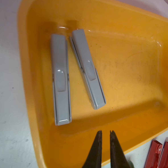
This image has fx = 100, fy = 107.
How far away from the viewer does the storage box near (138, 72) sit? No need to be exact. 24 cm.
How long would a straight line from the point at (139, 78) to the storage box near (138, 72) be? No need to be exact. 2 cm.
Which has the larger distance to the camera, the point at (166, 134) or the point at (157, 132)? The point at (166, 134).
